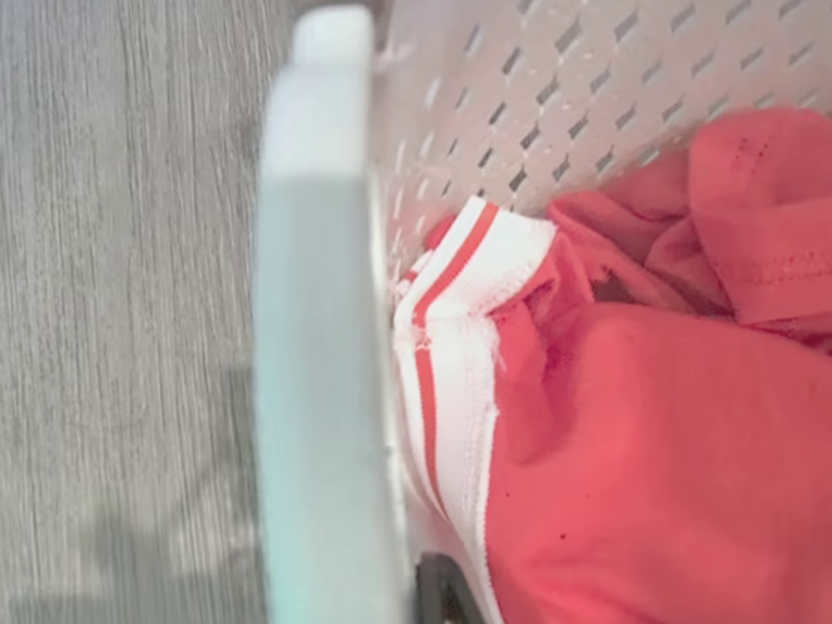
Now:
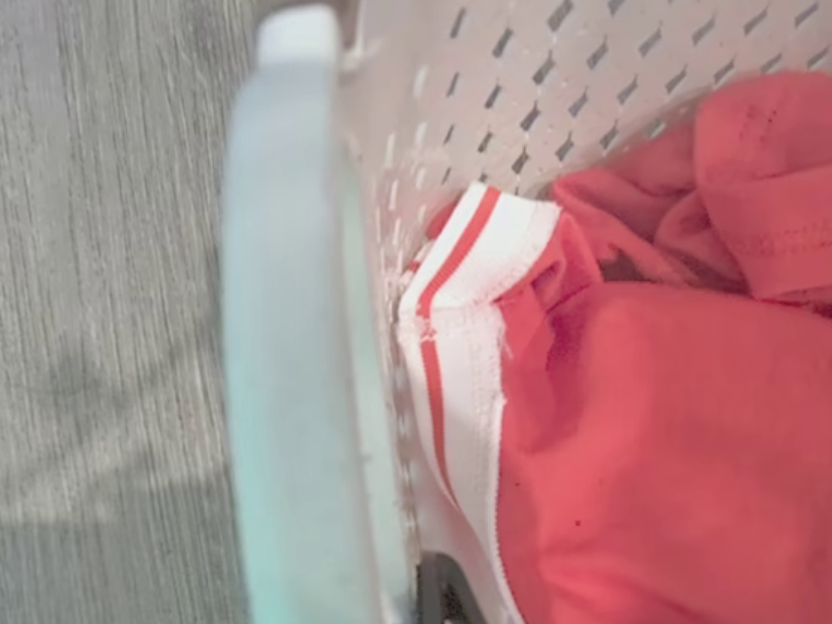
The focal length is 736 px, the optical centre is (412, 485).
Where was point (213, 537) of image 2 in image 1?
[236, 564]
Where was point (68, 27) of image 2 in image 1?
[135, 128]
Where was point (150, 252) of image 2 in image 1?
[195, 314]
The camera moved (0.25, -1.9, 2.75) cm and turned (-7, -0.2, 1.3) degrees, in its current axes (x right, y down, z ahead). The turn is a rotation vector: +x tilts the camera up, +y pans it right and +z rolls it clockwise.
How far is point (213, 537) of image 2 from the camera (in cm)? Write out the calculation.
Match in image 1: (236, 564)
Lens distortion: small
Corrected for the turn = (236, 564) rotated by (7, 0.2, -1.3) degrees = (241, 478)
Disparity in y = 478 - 537 = -59 px
Pixels from centre = 478 - 485 = -7 px
Depth = (focal length * move down - pixels from centre * move ahead) / disparity = (736 * (-1.9) - (-7) * 2.75) / (-59) = (-1398.4 - (-19.25)) / (-59) = -1379.15 / (-59) = 23.4 cm
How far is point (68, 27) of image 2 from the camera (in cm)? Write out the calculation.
Match in image 1: (135, 128)
Lens distortion: too large to triangulate
Depth ~ 21.9 cm
